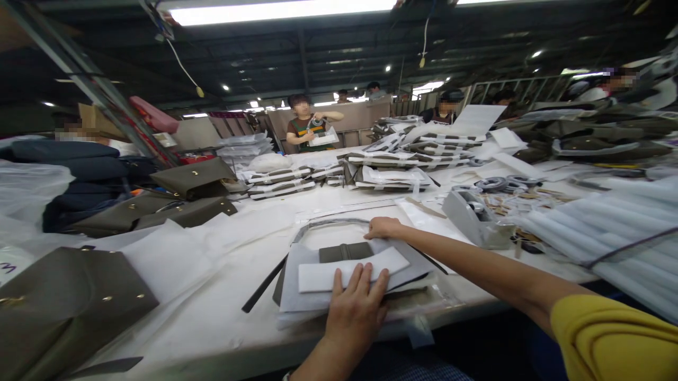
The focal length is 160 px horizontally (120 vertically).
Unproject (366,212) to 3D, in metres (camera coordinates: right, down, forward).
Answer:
(0.118, 0.105, 0.615)

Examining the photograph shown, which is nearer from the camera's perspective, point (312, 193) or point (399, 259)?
point (399, 259)

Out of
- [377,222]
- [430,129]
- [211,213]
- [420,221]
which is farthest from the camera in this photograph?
[430,129]

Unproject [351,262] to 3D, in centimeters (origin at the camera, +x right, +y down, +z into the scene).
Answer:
(3.7, 20.7, 35.7)

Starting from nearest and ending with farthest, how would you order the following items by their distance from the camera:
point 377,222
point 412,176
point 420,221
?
point 377,222, point 420,221, point 412,176

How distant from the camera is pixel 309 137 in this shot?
1.55 meters

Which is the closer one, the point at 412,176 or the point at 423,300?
the point at 423,300

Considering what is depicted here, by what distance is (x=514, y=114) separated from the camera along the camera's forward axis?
7.401 ft

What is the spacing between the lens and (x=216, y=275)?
374 millimetres

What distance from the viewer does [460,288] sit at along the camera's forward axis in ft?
1.06

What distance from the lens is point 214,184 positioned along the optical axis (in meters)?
0.86

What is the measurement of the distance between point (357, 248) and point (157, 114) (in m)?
1.59

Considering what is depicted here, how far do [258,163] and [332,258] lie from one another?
1.01 metres

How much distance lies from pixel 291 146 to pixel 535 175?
248.6cm

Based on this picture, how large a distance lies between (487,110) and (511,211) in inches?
33.10

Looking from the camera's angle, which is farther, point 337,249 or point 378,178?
point 378,178

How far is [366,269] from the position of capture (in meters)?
0.34

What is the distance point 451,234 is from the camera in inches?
18.31

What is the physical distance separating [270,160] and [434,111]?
187.3cm

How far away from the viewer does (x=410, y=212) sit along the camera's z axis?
1.832 feet

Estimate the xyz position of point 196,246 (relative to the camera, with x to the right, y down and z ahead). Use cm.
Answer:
(-37.5, 20.0, 44.6)

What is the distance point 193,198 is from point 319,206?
0.65m

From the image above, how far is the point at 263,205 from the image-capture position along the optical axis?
29.82 inches
